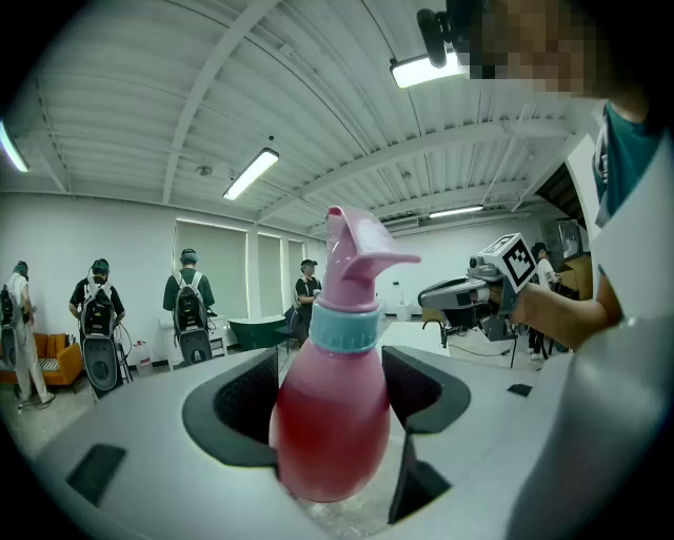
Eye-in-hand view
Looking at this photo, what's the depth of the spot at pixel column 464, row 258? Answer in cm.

Depth: 360.7 cm.

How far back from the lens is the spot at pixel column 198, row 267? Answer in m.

Estimated at 2.417 m.

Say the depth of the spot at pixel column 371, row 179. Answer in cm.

About 234.0 cm from the camera.

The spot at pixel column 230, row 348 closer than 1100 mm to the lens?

No

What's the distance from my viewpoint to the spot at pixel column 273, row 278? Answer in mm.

Its depth is about 3771 mm.

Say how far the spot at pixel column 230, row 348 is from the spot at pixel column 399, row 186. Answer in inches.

173.1 in

